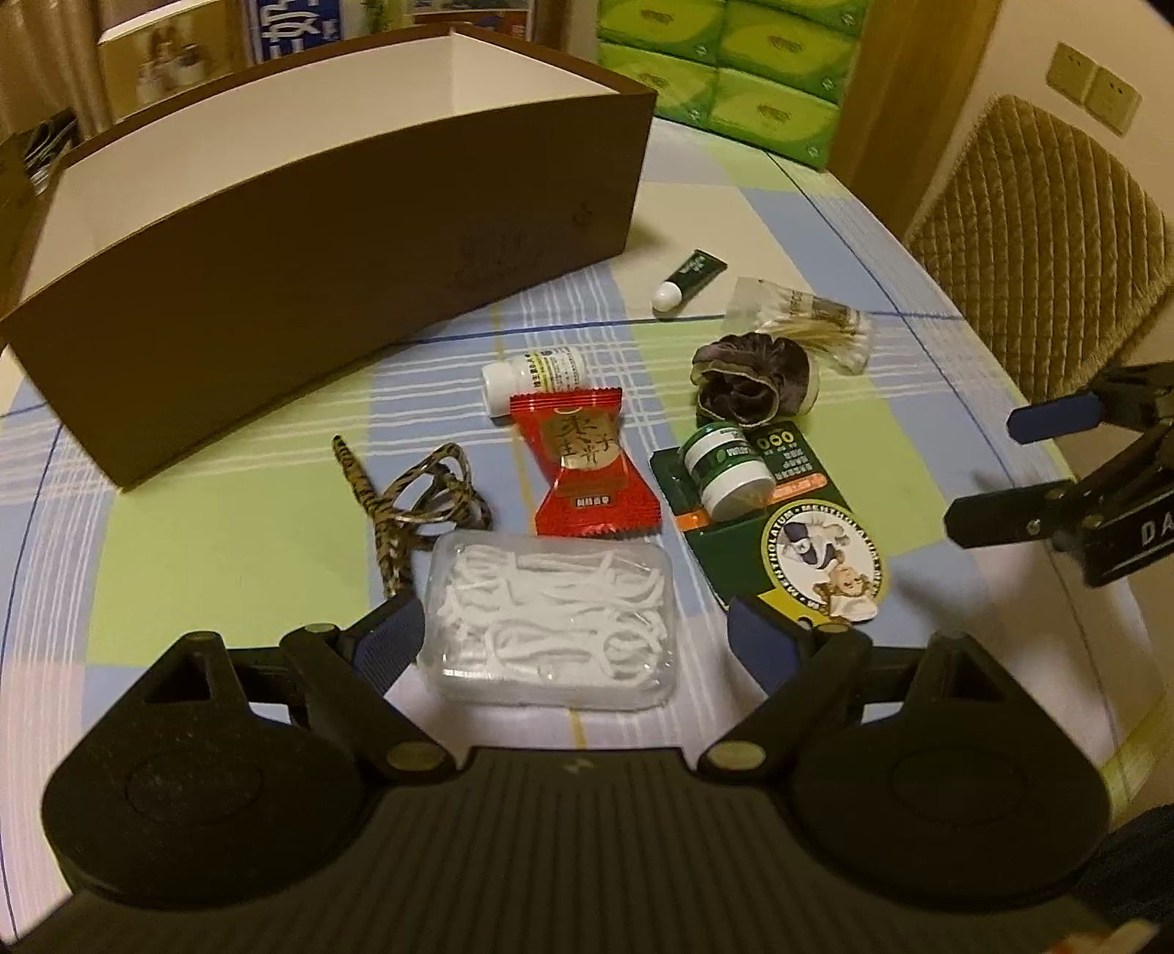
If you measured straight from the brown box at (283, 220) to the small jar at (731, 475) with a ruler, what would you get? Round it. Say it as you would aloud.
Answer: twenty-one centimetres
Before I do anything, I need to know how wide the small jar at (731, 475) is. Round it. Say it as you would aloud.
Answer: three centimetres
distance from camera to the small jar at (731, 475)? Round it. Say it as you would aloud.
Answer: twenty-one centimetres
